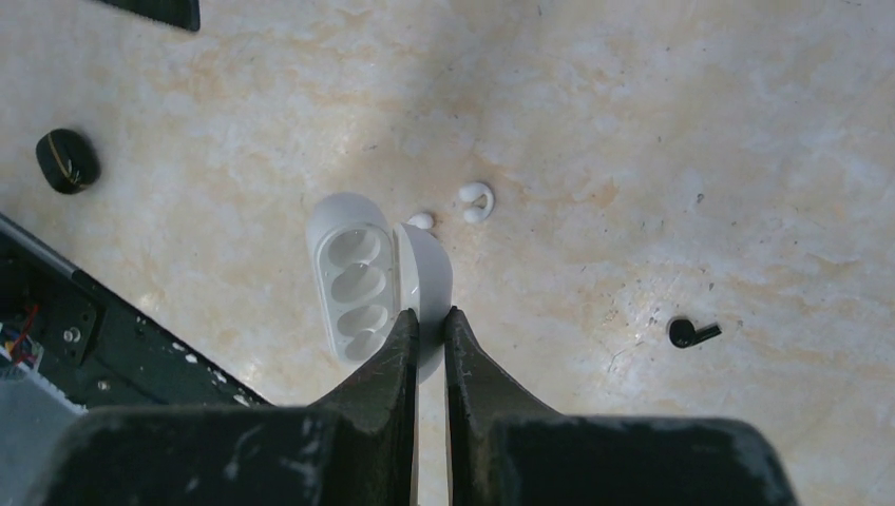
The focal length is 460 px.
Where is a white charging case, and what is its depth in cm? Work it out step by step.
Position in the image: (383, 273)
Endpoints: (314, 274), (451, 298)
Apparent size = sqrt((451 - 314)^2 + (298 - 274)^2) = 139 px
True size: about 4.0 cm
Depth = focal length * true size / apparent size = 460 * 4.0 / 139 = 13.2 cm
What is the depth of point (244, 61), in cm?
35.1
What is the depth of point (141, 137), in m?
0.385
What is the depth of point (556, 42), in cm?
29.4
